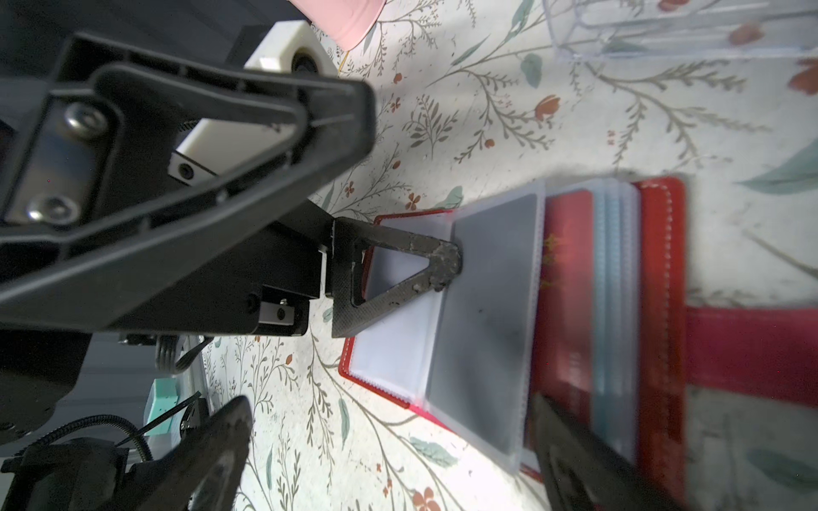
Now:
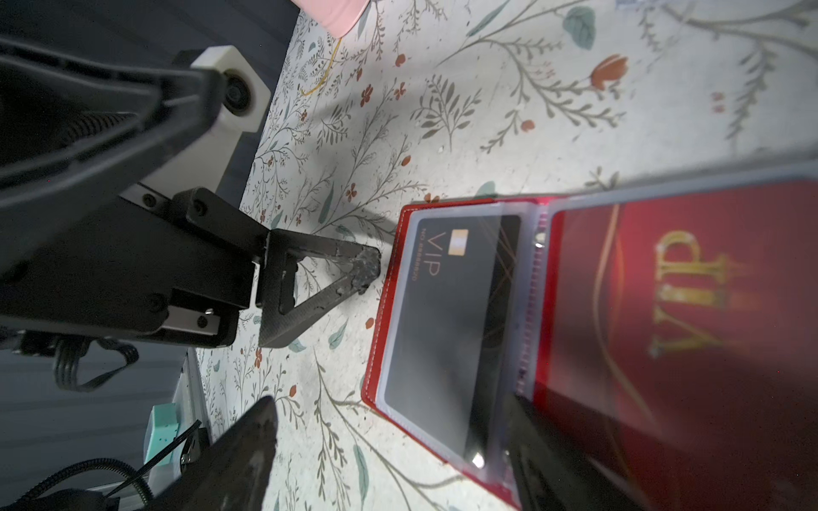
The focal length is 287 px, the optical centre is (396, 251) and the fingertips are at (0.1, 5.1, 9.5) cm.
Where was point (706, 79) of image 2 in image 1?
[605, 120]
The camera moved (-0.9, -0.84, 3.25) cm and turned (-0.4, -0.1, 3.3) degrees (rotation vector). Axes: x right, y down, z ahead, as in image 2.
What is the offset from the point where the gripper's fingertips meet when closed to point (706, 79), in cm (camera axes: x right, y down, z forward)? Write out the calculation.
Same point in image 1: (605, 120)
Lens distortion: small
Without the rotation = (605, 120) rotated by (0.4, 0.1, -3.3) degrees = (598, 106)
Shift in x = 598 − 706 = -108 px
Pixels from centre = 598 − 396 = 202 px
Depth = (focal length × move right − pixels from centre × move ahead) / shift = (287 × (-0.9) − 202 × 3.25) / (-108) = (-258.3 − 656.5) / (-108) = -914.8 / (-108) = 8.5 cm
Right of the camera ≈ 9.2 cm
Down from the camera ≈ -4.7 cm
From the fingertips = (right, down, depth) − fingertips = (9.2, -4.7, 8.5) − (0.1, 5.1, 9.5) = (9.1, -9.8, -1.0) cm
Between the fingers? no
